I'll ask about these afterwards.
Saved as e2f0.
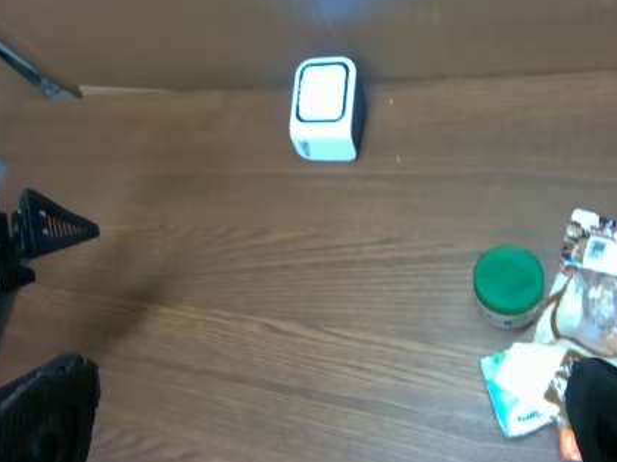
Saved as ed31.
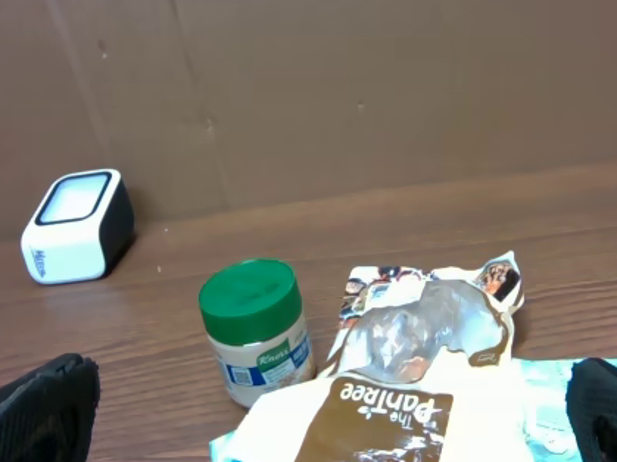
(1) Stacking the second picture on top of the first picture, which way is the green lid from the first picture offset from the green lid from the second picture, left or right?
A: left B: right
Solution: B
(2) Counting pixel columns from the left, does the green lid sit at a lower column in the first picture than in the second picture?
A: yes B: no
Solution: B
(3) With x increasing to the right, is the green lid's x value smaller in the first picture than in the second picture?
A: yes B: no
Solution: B
